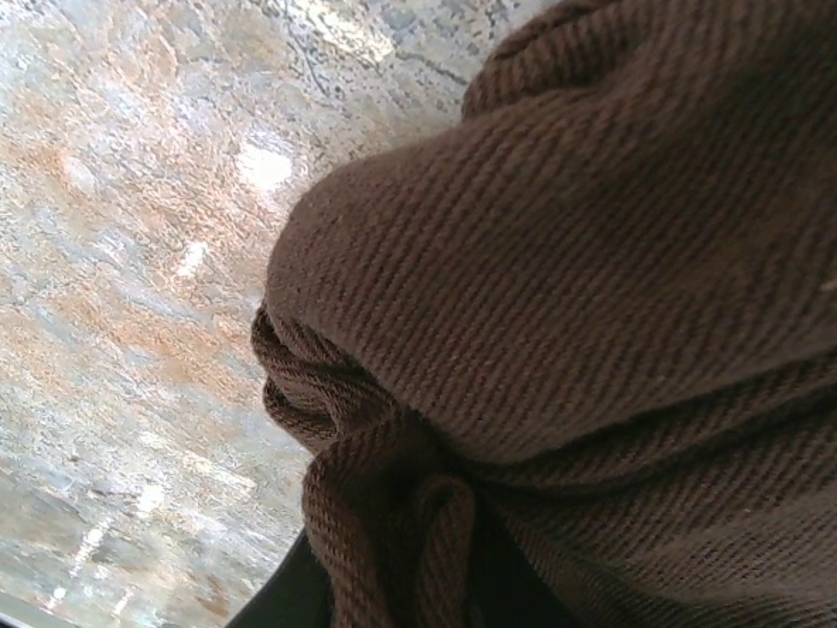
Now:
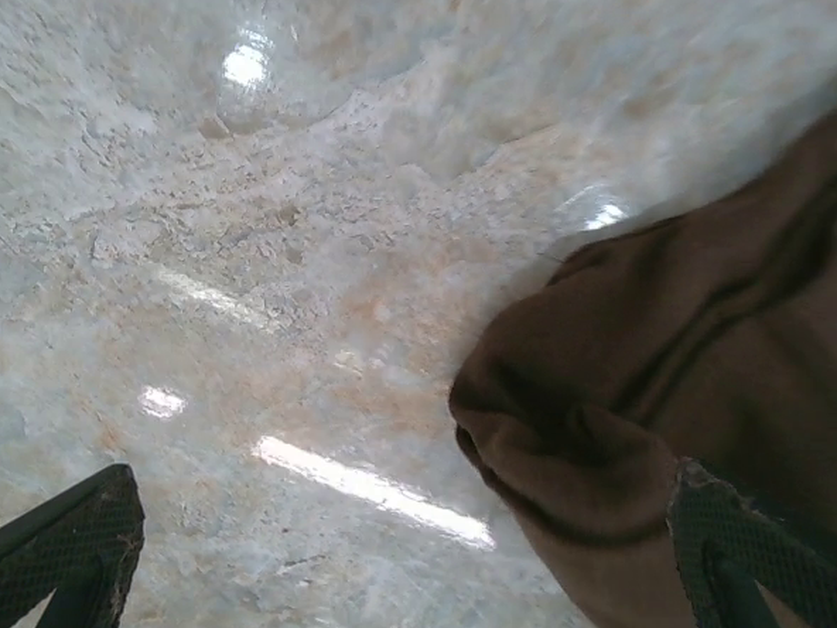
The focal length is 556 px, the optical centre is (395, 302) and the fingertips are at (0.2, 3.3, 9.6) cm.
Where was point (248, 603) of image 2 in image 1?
[69, 512]
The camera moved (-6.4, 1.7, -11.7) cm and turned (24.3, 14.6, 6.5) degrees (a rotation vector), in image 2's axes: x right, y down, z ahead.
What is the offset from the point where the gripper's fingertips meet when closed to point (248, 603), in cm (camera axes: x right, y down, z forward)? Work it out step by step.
Match in image 1: (69, 512)
Lens distortion: small
Without the rotation = (69, 512) rotated by (-24.3, -14.6, -6.5) degrees = (-304, 1070)
Parallax in x = -304 − 248 = -552 px
Pixels from centre = -304 − 395 = -699 px
Depth = (focal length × move right − pixels from centre × move ahead) / parallax = (556 × (-6.4) − (-699) × (-11.7)) / (-552) = (-3558.4 − 8178.3) / (-552) = -11736.7 / (-552) = 21.3 cm
Right of the camera ≈ -5.7 cm
Down from the camera ≈ 11.7 cm
Offset = (right, down, depth) − fingertips = (-5.7, 11.7, 21.3) − (0.2, 3.3, 9.6) = (-5.9, 8.4, 11.7) cm
Is that point where the fingertips would close? no
